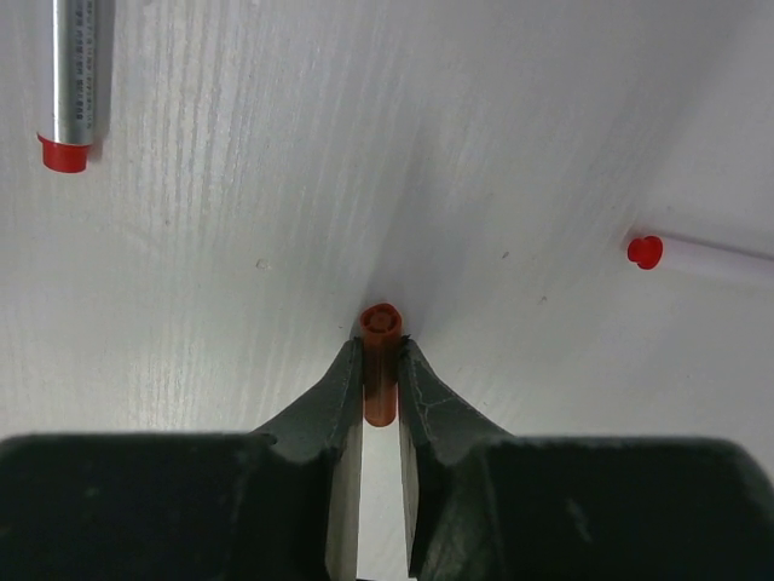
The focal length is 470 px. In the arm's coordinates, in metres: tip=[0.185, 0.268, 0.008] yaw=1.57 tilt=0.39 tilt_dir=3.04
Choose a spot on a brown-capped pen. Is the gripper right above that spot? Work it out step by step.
Brown-capped pen: pixel (380, 321)
Where the gripper would land: (381, 345)
Gap right in the picture ≈ 0.000 m
Gap up in the picture ≈ 0.012 m
Picture right, in the arm's axes = (cos(yaw), sin(yaw)) = (cos(1.57), sin(1.57)) = (0.001, 1.000)
Picture up, in the arm's axes = (-sin(yaw), cos(yaw)) = (-1.000, 0.001)
Move = gap right × picture right + gap up × picture up = 0.000 × (0.001, 1.000) + 0.012 × (-1.000, 0.001) = (-0.012, 0.000) m
Goal = tip + move = (0.185, 0.268) + (-0.012, 0.000) = (0.173, 0.268) m
Length of the move = √((-0.012)² + 0.000²) = 0.012 m
Lined up (within 0.02 m)? 0.012 < 0.02, so yes
